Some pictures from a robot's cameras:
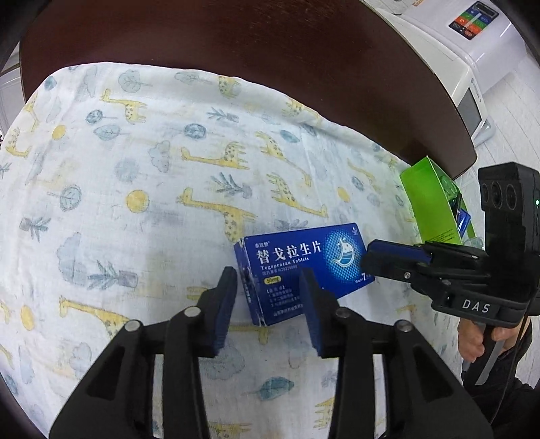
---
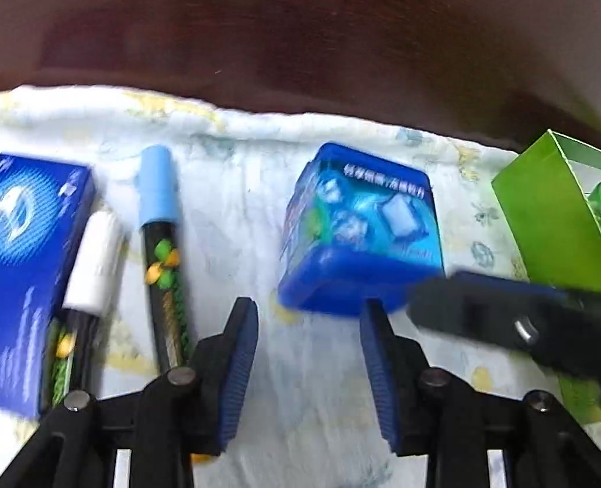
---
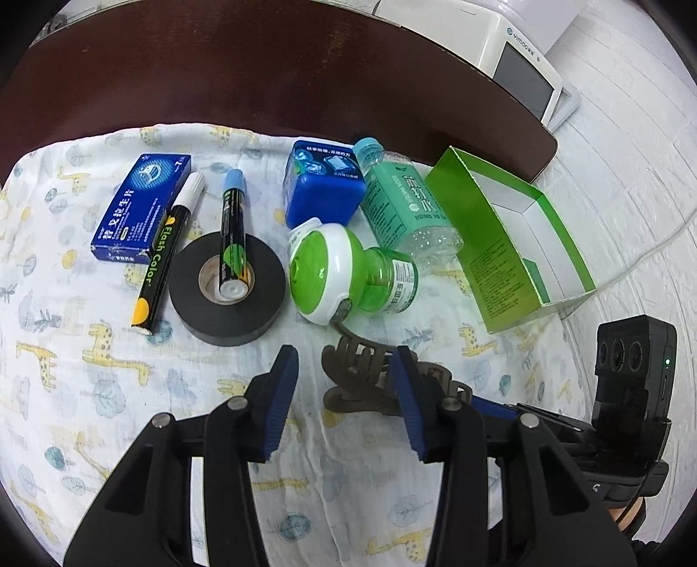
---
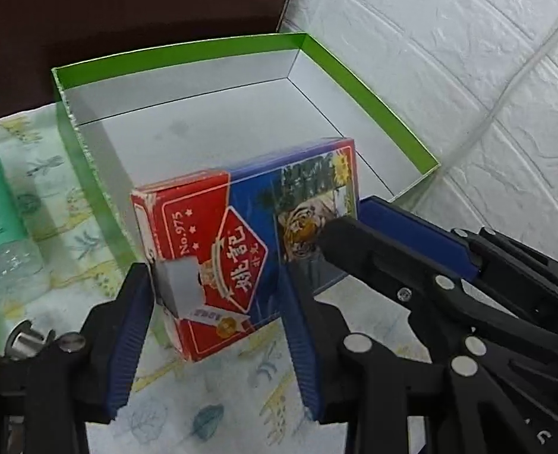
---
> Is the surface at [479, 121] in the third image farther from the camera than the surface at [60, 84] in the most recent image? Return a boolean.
true
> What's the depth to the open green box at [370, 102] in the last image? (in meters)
0.347 meters
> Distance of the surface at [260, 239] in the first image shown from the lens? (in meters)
0.126 meters
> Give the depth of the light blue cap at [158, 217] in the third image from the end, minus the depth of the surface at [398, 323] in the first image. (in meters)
0.072 meters
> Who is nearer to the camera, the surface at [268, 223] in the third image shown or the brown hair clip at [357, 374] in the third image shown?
the brown hair clip at [357, 374] in the third image shown
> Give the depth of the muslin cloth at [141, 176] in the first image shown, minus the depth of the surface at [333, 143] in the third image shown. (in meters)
-0.128 meters
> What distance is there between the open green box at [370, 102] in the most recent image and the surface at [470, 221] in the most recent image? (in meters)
0.156 meters
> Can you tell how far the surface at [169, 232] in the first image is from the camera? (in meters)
0.120 meters
